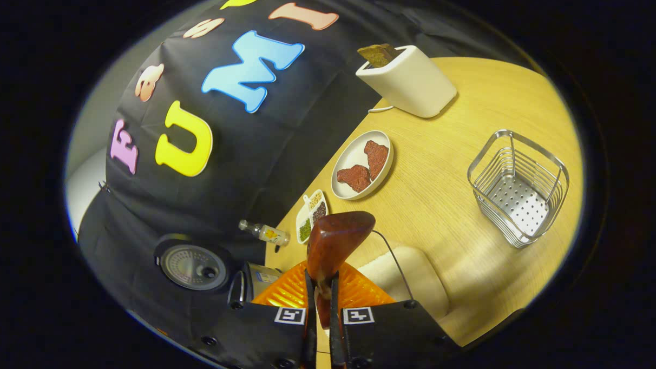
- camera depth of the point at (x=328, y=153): 27.5 in
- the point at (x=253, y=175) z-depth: 27.3 in
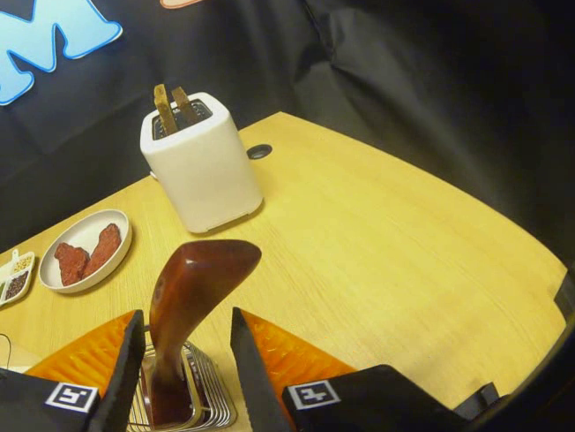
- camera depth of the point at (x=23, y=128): 16.3 in
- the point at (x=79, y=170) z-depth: 21.7 in
